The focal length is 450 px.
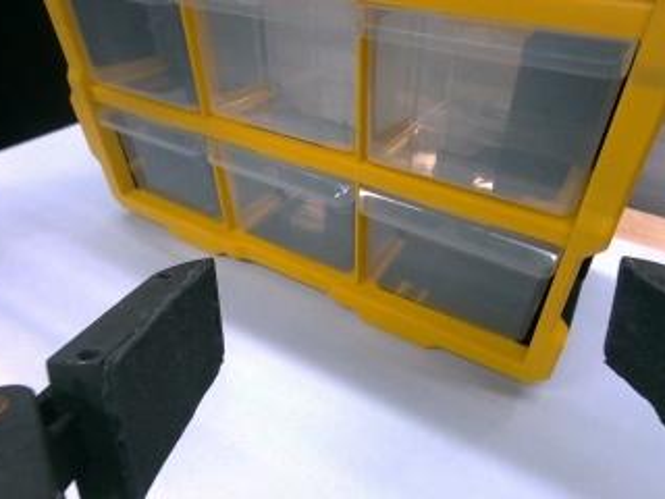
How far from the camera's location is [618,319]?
0.09 meters

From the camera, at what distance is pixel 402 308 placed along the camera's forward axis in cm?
29.9

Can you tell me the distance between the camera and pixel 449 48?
18.8cm

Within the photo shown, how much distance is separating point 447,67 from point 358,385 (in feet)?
0.62

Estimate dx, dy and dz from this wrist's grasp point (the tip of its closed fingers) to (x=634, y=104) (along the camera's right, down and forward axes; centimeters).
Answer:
(9.6, -6.4, 5.1)

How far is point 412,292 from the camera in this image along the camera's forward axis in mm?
300

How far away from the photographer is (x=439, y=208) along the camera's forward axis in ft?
0.79

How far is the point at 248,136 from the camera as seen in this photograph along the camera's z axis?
0.977 feet

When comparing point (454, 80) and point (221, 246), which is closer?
point (454, 80)

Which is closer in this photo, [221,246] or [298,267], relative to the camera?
[298,267]

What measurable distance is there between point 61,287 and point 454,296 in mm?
299

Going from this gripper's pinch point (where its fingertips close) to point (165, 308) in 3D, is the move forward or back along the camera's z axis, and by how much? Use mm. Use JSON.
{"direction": "back", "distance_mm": 33}

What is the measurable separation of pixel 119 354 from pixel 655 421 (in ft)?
0.97

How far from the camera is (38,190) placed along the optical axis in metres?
0.49

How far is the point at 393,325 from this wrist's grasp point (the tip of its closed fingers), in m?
0.20

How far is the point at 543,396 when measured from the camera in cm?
26.6

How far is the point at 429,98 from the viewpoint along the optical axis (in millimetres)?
218

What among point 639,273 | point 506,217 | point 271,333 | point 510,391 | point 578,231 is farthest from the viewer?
point 271,333

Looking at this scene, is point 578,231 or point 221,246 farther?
point 221,246

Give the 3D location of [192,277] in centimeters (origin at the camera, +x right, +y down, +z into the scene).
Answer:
(-2.6, 0.5, 8.7)

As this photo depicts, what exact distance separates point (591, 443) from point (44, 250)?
0.44 m

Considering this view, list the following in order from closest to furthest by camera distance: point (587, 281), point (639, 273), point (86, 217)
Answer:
point (639, 273) < point (587, 281) < point (86, 217)

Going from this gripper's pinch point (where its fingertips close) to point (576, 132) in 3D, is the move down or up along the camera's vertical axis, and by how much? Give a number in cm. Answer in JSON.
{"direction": "up", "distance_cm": 6.0}

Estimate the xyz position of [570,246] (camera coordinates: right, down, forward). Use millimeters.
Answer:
(114, -1, 206)

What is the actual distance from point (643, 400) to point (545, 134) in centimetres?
18.3

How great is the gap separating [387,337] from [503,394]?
8.4 centimetres

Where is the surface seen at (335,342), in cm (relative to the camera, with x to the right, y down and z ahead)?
(0.3, 6.3, 31.0)
